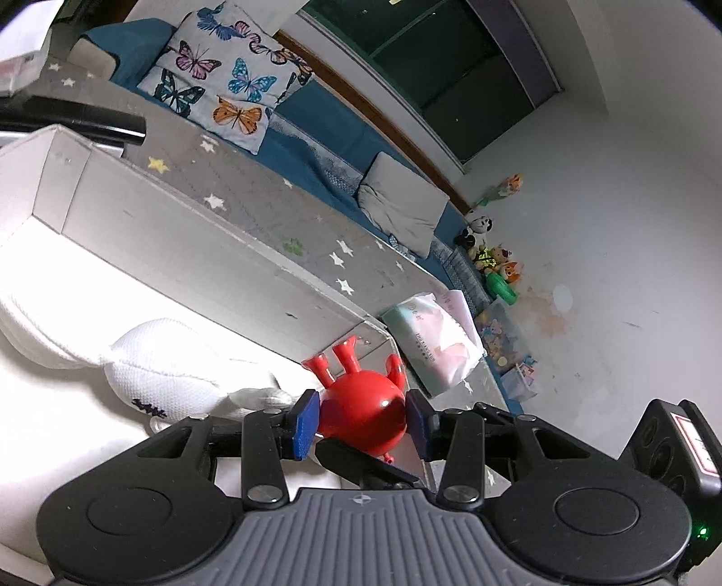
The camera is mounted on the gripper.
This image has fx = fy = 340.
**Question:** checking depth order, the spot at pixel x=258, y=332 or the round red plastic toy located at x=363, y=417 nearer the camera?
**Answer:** The round red plastic toy located at x=363, y=417

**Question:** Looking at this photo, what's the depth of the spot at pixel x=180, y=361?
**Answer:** Roughly 13.3 centimetres

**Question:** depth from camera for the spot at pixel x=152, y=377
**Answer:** Roughly 12.2 centimetres

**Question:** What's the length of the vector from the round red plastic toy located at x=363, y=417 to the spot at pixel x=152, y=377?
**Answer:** Roughly 9.7 centimetres

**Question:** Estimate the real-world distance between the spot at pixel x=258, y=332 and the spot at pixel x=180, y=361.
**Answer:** Roughly 9.9 centimetres

